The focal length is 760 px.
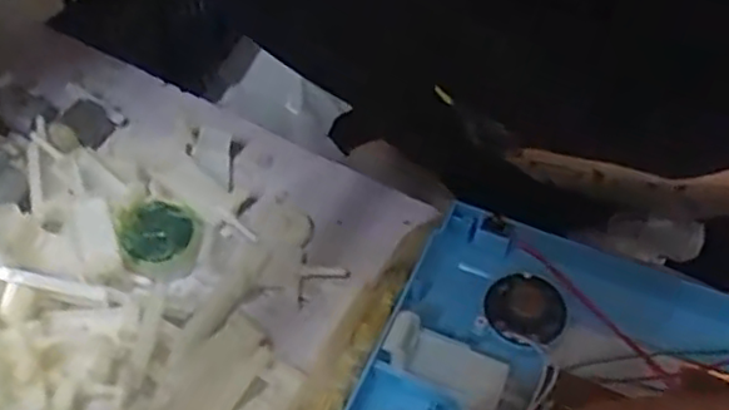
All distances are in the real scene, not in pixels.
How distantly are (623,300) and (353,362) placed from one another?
101 millimetres

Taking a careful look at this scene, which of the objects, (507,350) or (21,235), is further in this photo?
(21,235)

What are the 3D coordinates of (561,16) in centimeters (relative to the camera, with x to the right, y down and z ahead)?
(5.9, -5.6, 23.2)

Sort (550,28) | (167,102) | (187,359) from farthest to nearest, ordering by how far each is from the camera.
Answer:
1. (167,102)
2. (187,359)
3. (550,28)

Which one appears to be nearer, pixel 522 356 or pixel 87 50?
pixel 522 356

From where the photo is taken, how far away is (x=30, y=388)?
0.267m

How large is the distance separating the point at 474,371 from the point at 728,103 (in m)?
0.111

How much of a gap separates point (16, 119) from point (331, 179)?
0.500 ft

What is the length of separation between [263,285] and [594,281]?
0.131 metres

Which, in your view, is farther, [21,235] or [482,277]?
[21,235]

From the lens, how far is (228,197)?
13.46 inches

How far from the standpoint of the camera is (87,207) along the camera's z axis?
0.316m

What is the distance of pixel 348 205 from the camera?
0.349 metres

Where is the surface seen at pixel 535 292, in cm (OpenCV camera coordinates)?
(6.0, 3.1, 26.6)

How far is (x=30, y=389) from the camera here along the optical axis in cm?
26.6

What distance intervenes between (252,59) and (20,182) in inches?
20.11

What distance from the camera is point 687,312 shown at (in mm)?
270

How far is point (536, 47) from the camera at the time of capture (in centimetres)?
23.8

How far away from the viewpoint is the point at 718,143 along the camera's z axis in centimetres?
21.7

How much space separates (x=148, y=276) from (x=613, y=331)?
0.601 feet

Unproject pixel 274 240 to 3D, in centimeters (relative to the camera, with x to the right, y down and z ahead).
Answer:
(-3.9, 1.5, 33.0)

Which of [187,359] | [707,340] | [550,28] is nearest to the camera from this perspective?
[550,28]

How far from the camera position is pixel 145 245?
1.030 ft
